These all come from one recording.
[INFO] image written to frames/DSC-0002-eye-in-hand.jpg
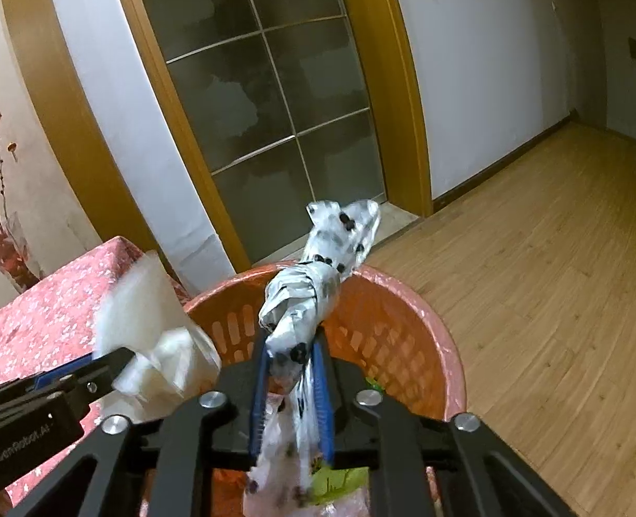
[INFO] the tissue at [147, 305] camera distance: 0.151 m
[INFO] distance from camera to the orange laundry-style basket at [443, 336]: 0.210 m
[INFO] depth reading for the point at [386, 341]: 0.300 m
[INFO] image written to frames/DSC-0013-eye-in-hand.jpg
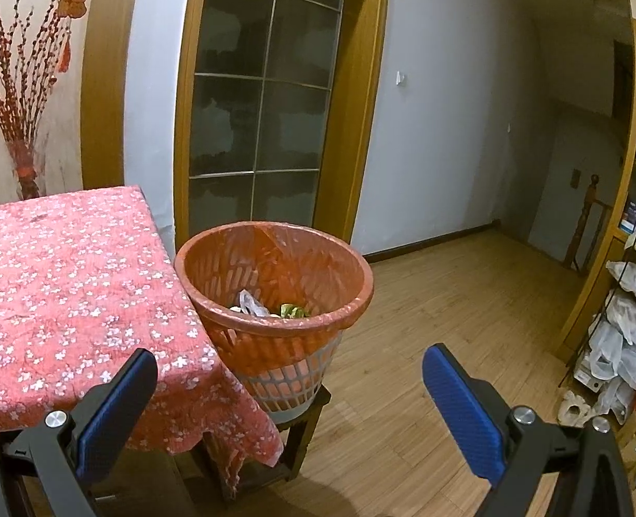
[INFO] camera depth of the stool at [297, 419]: 0.508 m
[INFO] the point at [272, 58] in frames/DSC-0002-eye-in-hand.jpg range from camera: 1.150 m
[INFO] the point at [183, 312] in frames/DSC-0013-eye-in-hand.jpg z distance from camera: 0.296 m
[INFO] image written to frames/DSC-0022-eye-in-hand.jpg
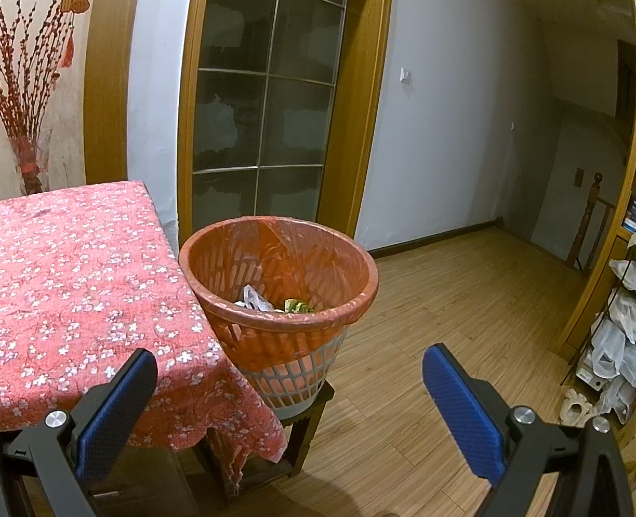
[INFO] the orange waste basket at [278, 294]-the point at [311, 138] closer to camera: the orange waste basket at [278, 294]
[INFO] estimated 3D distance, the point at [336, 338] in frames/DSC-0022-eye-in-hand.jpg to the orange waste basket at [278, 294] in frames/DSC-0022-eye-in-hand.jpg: 0.226 m
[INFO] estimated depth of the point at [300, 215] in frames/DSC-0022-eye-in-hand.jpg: 1.973 m
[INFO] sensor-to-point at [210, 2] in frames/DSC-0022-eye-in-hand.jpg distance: 1.043 m
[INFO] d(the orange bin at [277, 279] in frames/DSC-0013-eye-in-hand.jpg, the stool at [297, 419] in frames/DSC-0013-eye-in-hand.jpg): 0.259 m
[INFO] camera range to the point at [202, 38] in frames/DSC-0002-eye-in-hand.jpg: 0.967 m
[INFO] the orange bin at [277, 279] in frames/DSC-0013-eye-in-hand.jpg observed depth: 0.592 m
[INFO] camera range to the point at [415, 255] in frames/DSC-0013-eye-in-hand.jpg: 2.412 m
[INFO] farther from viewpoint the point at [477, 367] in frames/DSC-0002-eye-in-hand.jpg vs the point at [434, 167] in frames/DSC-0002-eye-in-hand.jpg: the point at [434, 167] in frames/DSC-0002-eye-in-hand.jpg
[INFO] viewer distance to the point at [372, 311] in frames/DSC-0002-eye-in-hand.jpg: 0.295 m
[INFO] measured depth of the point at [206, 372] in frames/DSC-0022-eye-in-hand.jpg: 0.242 m
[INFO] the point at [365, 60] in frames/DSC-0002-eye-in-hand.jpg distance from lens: 1.298 m
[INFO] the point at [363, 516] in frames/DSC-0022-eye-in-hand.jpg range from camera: 0.714 m
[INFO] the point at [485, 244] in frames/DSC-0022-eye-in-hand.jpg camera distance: 2.848 m
